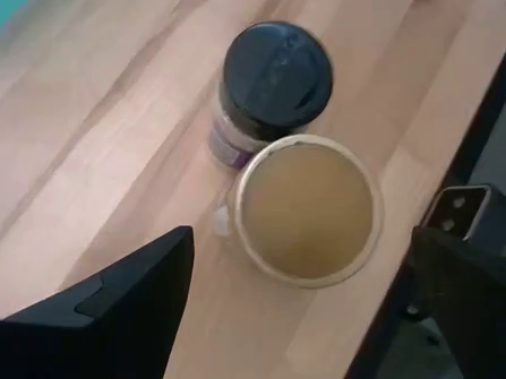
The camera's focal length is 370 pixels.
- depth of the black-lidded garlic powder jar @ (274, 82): 14.1 centimeters
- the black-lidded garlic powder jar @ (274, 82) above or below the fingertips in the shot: above
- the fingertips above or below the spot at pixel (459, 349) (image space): above
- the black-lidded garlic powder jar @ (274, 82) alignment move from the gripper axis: left 0.7 centimeters, then up 4.3 centimeters
